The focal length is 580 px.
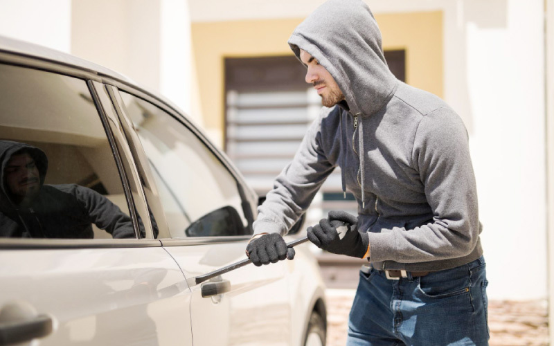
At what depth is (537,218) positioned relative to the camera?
6.01 m

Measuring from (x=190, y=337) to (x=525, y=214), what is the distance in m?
5.16

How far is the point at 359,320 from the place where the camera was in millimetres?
2143

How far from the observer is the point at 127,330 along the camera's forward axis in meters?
1.42

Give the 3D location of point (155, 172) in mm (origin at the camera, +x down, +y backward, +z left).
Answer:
(-2, -2949, 614)

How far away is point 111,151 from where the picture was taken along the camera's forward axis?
5.74 feet

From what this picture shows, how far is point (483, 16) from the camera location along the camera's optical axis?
6227 mm

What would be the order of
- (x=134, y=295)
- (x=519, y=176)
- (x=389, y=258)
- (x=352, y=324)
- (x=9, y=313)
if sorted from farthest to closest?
(x=519, y=176), (x=352, y=324), (x=389, y=258), (x=134, y=295), (x=9, y=313)

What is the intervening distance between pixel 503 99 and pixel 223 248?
4833 mm

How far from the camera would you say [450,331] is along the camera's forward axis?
1.88m

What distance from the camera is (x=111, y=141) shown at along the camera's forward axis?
175cm

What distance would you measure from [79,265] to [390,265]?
1040 millimetres

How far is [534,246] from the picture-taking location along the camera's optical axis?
6012 millimetres

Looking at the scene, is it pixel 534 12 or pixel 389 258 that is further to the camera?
pixel 534 12

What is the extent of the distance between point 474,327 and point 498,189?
14.9ft

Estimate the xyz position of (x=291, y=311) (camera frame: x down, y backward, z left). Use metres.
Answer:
(0.61, -2.57, -0.06)

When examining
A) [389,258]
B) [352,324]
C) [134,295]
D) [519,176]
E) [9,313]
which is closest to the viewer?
[9,313]

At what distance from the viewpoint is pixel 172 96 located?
255 inches

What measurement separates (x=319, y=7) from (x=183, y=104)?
15.0 feet

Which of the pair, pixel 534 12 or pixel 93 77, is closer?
pixel 93 77

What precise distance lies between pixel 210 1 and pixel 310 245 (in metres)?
3.17

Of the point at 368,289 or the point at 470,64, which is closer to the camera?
the point at 368,289

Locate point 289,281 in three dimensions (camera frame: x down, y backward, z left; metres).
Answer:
(0.49, -2.62, -0.05)
